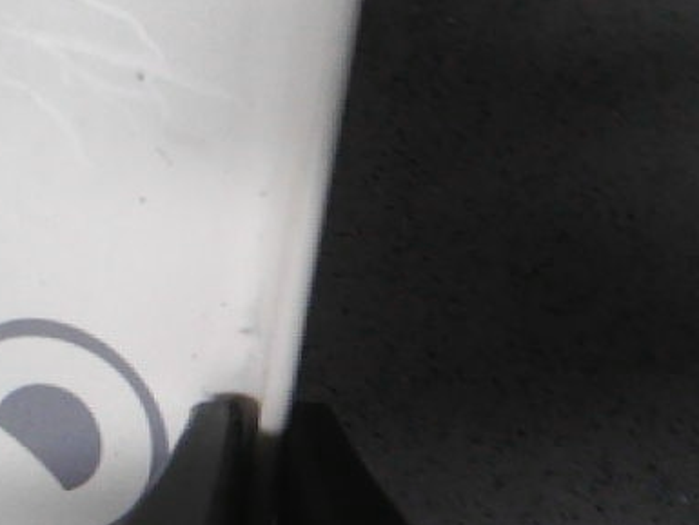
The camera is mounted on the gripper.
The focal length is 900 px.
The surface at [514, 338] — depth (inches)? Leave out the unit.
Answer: 12.0
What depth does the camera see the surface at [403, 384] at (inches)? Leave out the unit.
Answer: 12.1
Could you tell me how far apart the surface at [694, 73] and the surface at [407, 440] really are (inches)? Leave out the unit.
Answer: 6.0
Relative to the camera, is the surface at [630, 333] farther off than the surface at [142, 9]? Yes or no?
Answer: Yes
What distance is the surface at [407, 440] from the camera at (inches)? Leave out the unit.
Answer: 12.1
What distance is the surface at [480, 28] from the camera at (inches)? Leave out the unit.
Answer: 12.1
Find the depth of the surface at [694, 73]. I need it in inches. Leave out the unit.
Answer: 12.0
